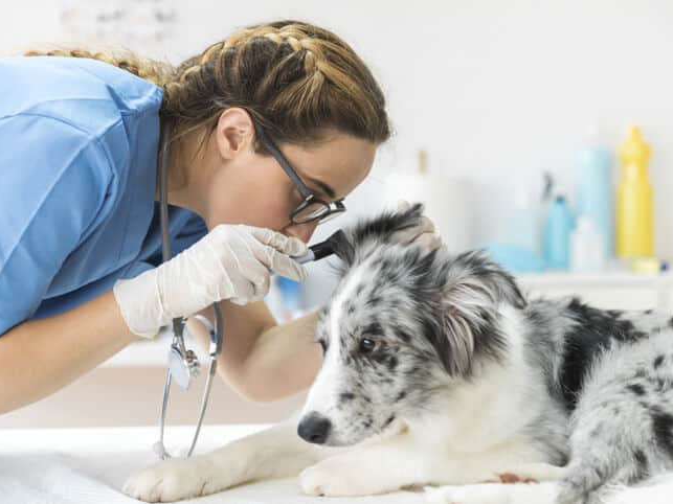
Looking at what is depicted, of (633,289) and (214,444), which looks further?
(633,289)

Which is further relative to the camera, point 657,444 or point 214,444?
point 214,444

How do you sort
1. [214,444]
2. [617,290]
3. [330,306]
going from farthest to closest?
1. [617,290]
2. [214,444]
3. [330,306]

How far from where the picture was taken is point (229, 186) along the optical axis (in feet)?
5.29

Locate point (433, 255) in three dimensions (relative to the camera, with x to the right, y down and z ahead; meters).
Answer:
(0.18, 0.01, 1.46)

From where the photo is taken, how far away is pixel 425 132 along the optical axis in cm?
389

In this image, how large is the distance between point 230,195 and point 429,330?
51 centimetres

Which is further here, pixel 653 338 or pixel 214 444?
pixel 214 444

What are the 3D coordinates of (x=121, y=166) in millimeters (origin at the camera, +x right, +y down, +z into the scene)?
(-390, -155, 1426)

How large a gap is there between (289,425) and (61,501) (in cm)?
46

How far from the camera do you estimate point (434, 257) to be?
4.77 ft

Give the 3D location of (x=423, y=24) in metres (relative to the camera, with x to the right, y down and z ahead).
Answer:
(0.42, -1.11, 3.87)

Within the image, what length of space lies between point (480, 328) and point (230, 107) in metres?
0.66

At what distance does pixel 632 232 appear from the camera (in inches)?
145

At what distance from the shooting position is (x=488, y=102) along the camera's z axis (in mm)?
3876

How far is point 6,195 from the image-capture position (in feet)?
4.15

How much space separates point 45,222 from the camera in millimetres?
1300

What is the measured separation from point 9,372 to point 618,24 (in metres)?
3.41

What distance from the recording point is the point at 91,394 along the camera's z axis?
11.6ft

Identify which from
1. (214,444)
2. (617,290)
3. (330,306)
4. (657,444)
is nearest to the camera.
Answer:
(657,444)

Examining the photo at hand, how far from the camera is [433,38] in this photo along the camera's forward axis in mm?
3875

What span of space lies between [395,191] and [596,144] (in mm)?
978

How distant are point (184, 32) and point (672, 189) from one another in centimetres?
248
